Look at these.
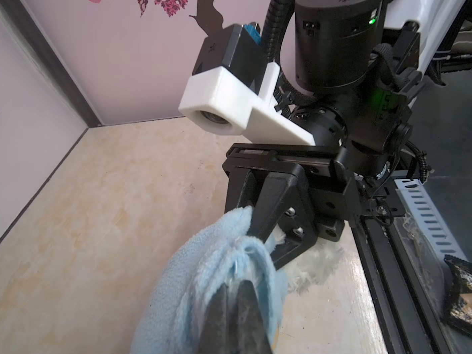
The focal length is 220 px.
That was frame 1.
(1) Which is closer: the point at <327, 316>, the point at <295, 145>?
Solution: The point at <295, 145>
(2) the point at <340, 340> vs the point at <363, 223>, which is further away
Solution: The point at <363, 223>
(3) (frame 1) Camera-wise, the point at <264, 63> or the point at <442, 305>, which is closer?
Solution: The point at <264, 63>
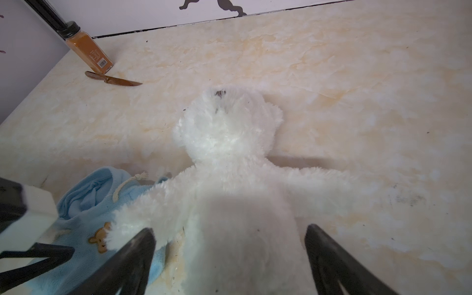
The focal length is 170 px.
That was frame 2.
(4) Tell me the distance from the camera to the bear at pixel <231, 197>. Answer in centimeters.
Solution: About 16.1cm
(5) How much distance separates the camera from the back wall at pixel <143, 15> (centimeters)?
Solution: About 52.1cm
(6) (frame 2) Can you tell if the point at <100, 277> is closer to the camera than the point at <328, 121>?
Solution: Yep
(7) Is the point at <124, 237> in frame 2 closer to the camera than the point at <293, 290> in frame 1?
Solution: Yep
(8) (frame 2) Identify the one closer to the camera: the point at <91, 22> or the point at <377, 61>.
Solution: The point at <377, 61>
